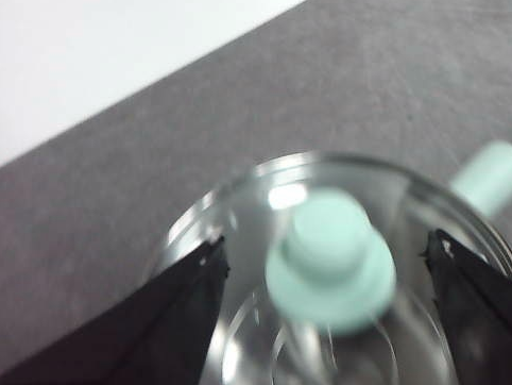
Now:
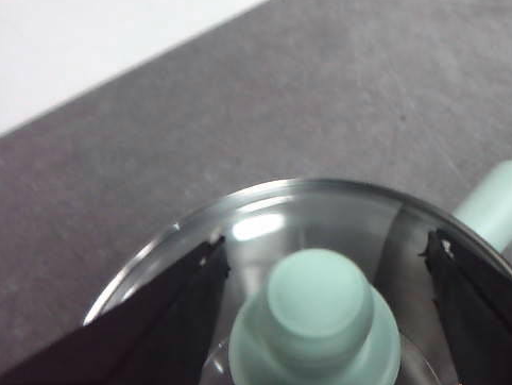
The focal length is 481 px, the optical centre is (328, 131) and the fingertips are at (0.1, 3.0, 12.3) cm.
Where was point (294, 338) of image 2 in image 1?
[314, 256]
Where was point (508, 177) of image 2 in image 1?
[493, 154]
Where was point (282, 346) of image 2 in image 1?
[305, 263]
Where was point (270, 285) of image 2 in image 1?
[296, 219]
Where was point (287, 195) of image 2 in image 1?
[306, 170]
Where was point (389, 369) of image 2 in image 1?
[384, 287]
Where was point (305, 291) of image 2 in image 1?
[322, 223]
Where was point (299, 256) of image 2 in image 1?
[316, 199]
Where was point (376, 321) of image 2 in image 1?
[375, 252]
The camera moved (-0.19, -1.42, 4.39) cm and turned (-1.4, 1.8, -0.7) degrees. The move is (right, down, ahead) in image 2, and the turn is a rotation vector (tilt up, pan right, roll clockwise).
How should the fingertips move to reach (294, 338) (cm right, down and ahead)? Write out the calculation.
In image 1: (314, 256)
Lens distortion: small
Corrected for the turn = (314, 256) rotated by (1.4, -1.8, 0.7) degrees = (298, 243)
Disparity in y = 243 - 338 = -95 px
Pixels from centre = 243 - 131 = 112 px
Depth = (focal length · move down - pixels from centre · move ahead) / disparity = (481 · (-1.42) - 112 · 4.39) / (-95) = (-683.02 - 491.68) / (-95) = -1174.7 / (-95) = 12.4 cm
Right of the camera = (x - centre x) · depth / focal length = (294 - 328) · 12.4 / 481 = -0.9 cm
Down from the camera = (y - centre y) · depth / focal length = (338 - 131) · 12.4 / 481 = 5.3 cm
Offset = (right, down, depth) - fingertips = (-0.9, 5.3, 12.4) - (0.1, 3.0, 12.3) = (-1.0, 2.3, 0.1) cm
Would closing now pinch that exact spot? no
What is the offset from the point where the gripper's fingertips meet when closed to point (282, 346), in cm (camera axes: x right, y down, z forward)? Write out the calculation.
In image 1: (305, 263)
Lens distortion: small
Corrected for the turn = (305, 263) rotated by (1.4, -1.8, 0.7) degrees = (288, 250)
Disparity in y = 250 - 346 = -96 px
Pixels from centre = 250 - 131 = 119 px
Depth = (focal length · move down - pixels from centre · move ahead) / disparity = (481 · (-1.42) - 119 · 4.39) / (-96) = (-683.02 - 522.41) / (-96) = -1205.43 / (-96) = 12.6 cm
Right of the camera = (x - centre x) · depth / focal length = (282 - 328) · 12.6 / 481 = -1.2 cm
Down from the camera = (y - centre y) · depth / focal length = (346 - 131) · 12.6 / 481 = 5.6 cm
Offset = (right, down, depth) - fingertips = (-1.2, 5.6, 12.6) - (0.1, 3.0, 12.3) = (-1.3, 2.6, 0.3) cm
Would closing now pinch that exact spot? no
